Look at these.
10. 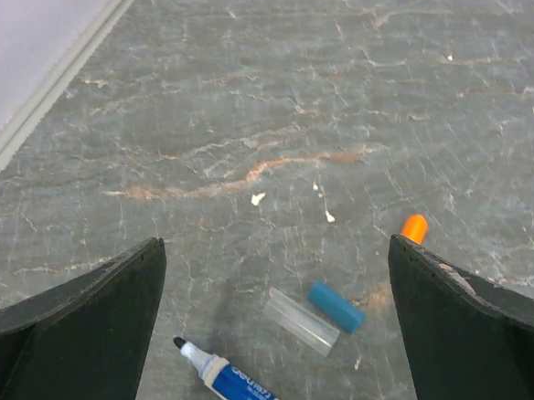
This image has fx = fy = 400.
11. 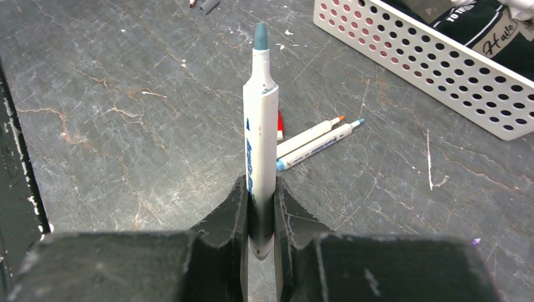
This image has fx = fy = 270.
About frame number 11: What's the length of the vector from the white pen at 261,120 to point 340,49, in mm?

Best guess: 292 millimeters.

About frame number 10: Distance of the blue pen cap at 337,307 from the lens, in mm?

Its depth is about 202 millimeters.

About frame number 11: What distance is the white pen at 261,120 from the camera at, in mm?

About 96 millimeters from the camera.

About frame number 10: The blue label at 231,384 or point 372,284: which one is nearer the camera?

The blue label at 231,384 is closest.

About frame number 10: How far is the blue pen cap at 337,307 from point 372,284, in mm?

About 28 millimeters, straight-line.

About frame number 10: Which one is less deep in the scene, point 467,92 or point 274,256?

The closer one is point 274,256.

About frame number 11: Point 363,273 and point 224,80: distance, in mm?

They're about 328 millimeters apart.

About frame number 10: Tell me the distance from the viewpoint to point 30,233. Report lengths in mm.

Close to 251 millimeters.

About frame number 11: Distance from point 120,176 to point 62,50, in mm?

Approximately 210 millimeters.

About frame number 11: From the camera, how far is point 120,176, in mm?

About 301 millimeters from the camera.

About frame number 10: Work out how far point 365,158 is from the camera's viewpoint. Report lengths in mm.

Point 365,158 sits about 265 millimeters away.

